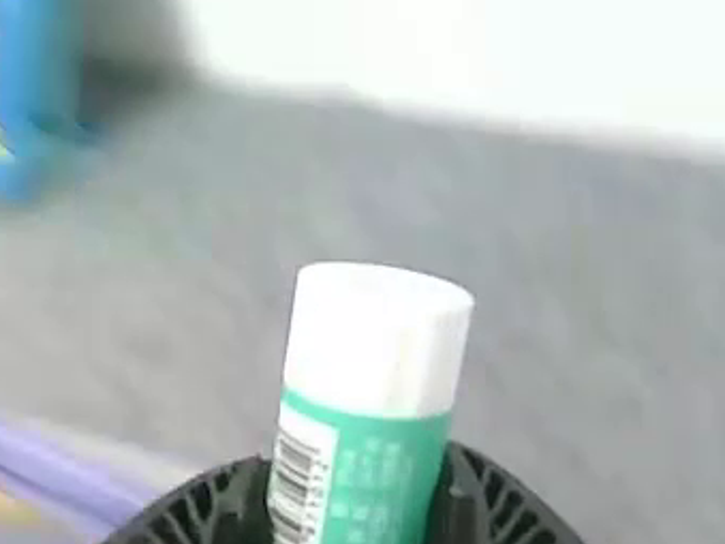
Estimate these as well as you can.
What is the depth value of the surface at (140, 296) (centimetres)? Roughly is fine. I'd estimate 49 centimetres.
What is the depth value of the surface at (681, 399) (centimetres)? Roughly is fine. I'd estimate 39 centimetres.
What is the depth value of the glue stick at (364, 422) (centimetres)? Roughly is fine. I'd estimate 12 centimetres.
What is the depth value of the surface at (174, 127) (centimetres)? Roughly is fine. I'd estimate 60 centimetres.
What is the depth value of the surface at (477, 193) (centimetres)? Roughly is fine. I'd estimate 51 centimetres.
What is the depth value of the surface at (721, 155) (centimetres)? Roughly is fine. I'd estimate 50 centimetres.
